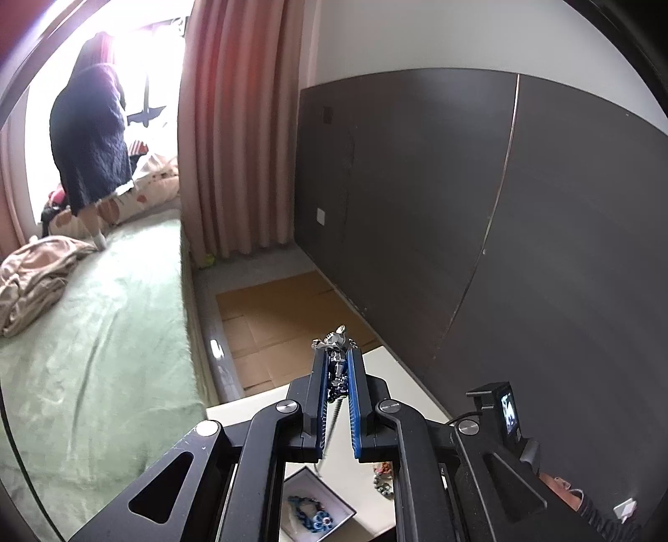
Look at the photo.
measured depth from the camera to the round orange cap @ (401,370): Not in view.
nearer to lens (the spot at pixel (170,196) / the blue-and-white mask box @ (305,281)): Blue-and-white mask box not visible.
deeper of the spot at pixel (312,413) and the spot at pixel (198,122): The spot at pixel (198,122).
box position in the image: (317,505)
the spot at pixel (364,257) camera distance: 48.5 inches.
